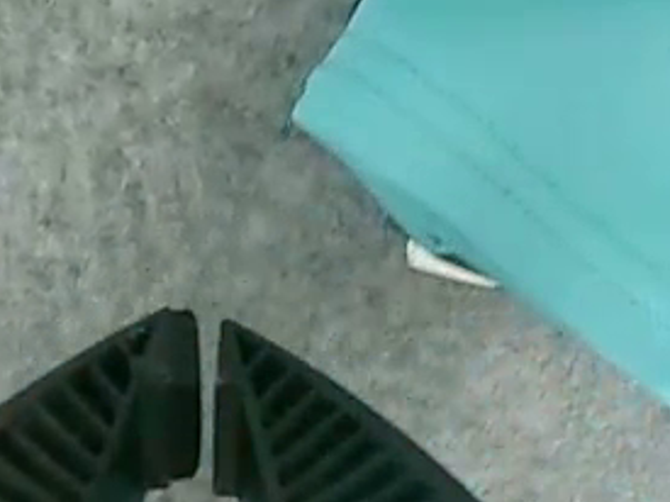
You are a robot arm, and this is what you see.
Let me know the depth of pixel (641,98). The depth is 18.8 cm.
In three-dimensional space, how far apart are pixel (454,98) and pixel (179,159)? Somewhere around 7.9 cm.
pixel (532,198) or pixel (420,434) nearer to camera Pixel (532,198), I think.
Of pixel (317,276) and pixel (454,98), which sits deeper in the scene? It would be pixel (317,276).
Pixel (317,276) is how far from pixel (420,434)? approx 4.9 cm
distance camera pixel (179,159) Around 24.1 cm.
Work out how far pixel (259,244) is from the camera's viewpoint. It's roughly 25.0 cm from the lens.
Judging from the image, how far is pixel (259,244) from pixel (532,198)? About 7.8 cm apart.
